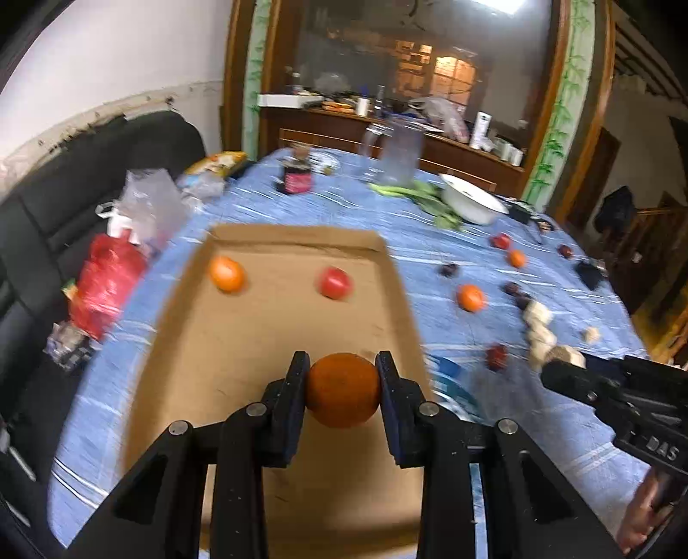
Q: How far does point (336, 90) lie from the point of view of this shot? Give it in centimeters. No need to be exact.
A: About 102 cm
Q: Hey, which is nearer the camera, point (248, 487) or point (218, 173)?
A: Point (248, 487)
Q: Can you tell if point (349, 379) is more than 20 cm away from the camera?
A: No
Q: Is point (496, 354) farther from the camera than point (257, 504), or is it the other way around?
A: Point (496, 354)
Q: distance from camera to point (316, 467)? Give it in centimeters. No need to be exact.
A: About 15 cm
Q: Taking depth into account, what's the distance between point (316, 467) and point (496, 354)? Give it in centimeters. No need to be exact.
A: About 20 cm
